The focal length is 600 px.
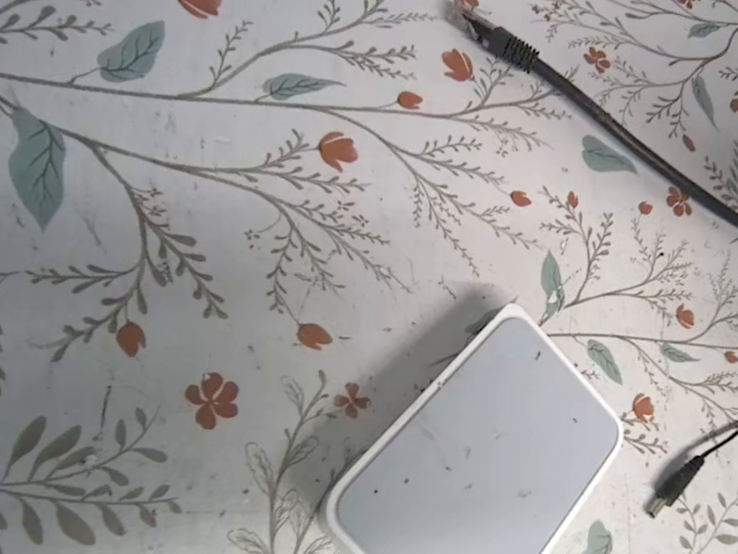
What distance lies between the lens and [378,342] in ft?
0.78

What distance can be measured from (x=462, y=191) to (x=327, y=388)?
101mm

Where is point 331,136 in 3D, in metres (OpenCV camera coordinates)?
(-0.011, -0.051, 0.266)

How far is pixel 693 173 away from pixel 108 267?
269 mm

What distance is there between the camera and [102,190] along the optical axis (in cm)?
24.0

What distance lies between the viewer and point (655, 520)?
22.6 cm

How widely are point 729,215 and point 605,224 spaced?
0.07 m

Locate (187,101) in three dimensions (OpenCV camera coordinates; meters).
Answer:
(-0.062, -0.058, 0.259)

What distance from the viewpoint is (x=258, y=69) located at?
0.886 feet

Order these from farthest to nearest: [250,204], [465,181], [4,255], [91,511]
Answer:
[465,181] > [250,204] > [4,255] > [91,511]

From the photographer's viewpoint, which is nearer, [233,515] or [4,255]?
[233,515]

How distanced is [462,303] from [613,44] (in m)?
0.17

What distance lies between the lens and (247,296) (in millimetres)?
234

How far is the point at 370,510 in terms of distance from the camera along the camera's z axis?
0.19 m

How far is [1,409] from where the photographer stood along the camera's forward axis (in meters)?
0.21

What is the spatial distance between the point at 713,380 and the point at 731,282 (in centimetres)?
5.5

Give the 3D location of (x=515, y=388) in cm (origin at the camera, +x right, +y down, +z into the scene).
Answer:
(5.5, 3.9, 21.6)

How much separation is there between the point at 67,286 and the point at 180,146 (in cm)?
6.1

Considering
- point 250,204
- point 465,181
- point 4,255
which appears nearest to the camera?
point 4,255

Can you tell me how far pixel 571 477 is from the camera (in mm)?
206

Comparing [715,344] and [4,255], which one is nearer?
[4,255]

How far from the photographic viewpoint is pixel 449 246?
0.845 feet
